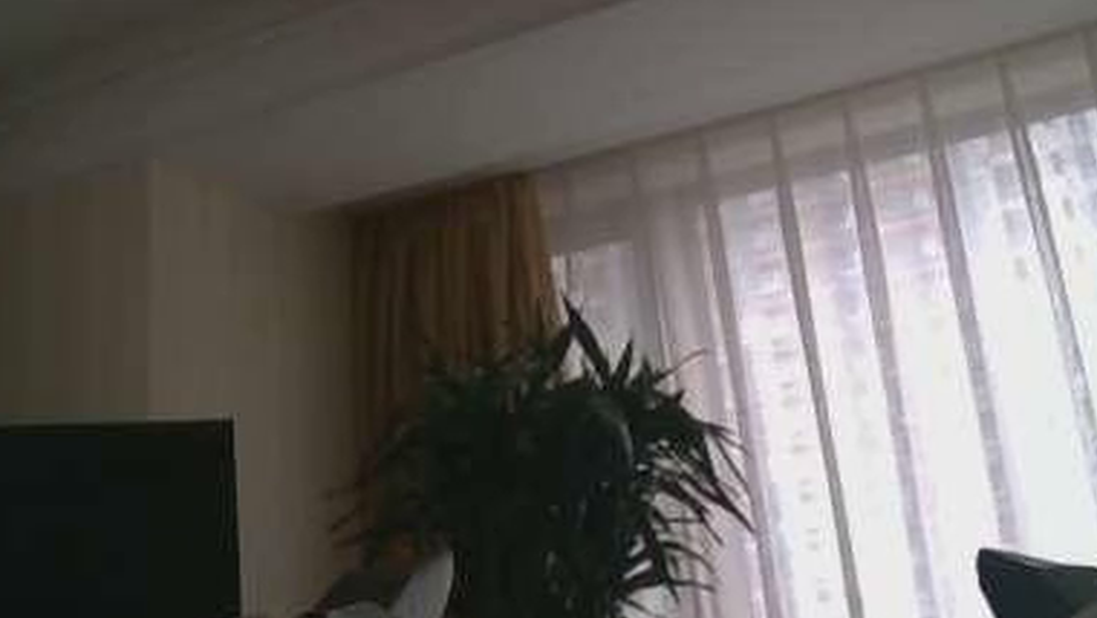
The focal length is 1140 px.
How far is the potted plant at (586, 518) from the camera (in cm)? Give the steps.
Real size ≈ 58.7 cm
Edge pixels: (422, 391), (680, 591)
Apparent size = √((680 - 422)² + (591 - 391)²) = 326 px
Distance = focal length × real size / apparent size = 1140 × 58.7 / 326 = 205.3 cm
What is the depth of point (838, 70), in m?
2.527
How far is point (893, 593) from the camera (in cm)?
252.9
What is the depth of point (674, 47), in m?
2.276
